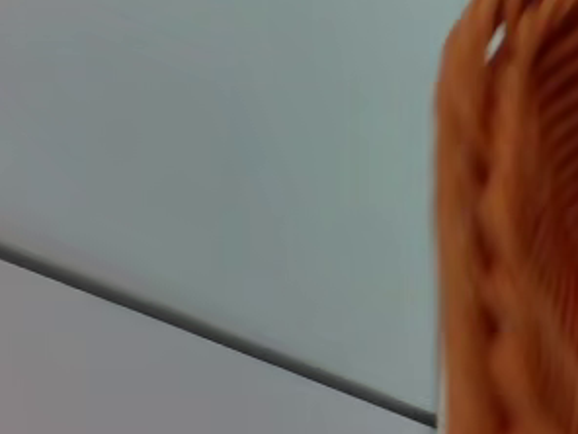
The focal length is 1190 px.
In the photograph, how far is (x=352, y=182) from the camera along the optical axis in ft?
1.246

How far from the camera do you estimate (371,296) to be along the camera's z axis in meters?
0.376

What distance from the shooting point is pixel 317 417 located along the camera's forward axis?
0.344 m

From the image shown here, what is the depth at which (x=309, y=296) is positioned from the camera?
0.355 m

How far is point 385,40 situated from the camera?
0.409 meters

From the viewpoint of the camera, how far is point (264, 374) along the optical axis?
334 millimetres

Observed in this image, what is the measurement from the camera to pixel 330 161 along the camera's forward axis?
1.225 ft

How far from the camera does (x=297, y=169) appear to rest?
0.362 meters
